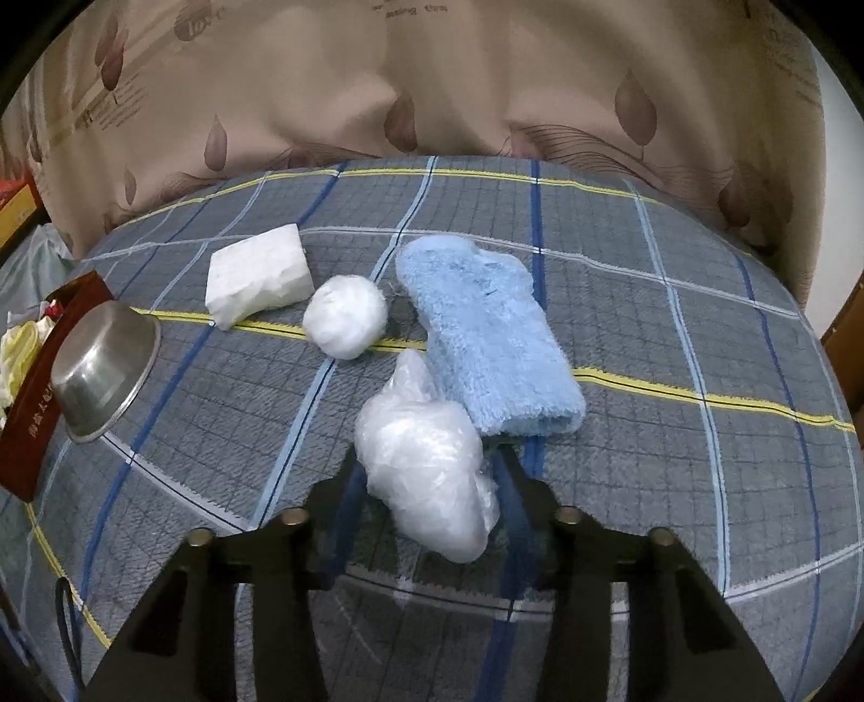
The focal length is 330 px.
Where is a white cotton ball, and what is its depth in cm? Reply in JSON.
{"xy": [344, 316], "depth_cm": 15.0}
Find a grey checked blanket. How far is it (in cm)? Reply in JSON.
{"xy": [675, 335], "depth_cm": 17.0}
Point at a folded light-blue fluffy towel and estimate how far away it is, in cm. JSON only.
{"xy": [486, 341], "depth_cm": 12.3}
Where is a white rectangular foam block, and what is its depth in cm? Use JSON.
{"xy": [260, 281], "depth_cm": 17.7}
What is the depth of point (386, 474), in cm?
9.4
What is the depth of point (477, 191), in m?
0.274
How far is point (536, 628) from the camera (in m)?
0.087
